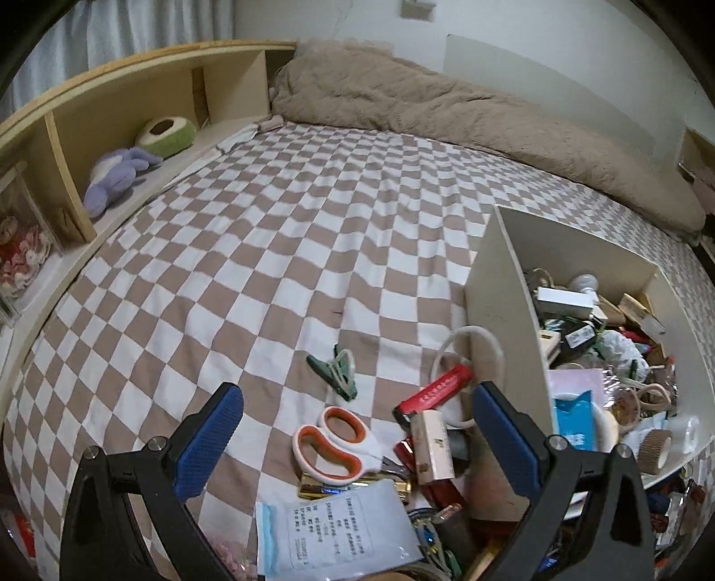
Camera-to-pixel (408, 175) range?
Options: 14 inches | 28 inches | 20 inches | 9 inches
20 inches
Camera-to-pixel (224, 283) range?
Options: 19 inches | 11 inches | 6 inches | 34 inches
11 inches
Camera-to-pixel (318, 299) range?
Options: 11 inches | 18 inches
11 inches
Camera-to-pixel (140, 306) range?
Options: 10 inches | 15 inches
10 inches
Camera-to-pixel (443, 386) range?
Options: 17 inches | 9 inches
9 inches
Camera-to-pixel (340, 504) range?
Options: 3 inches | 6 inches
6 inches
How far does pixel (170, 143) lie from the point of view of this shot?
Options: 18 inches | 26 inches
18 inches
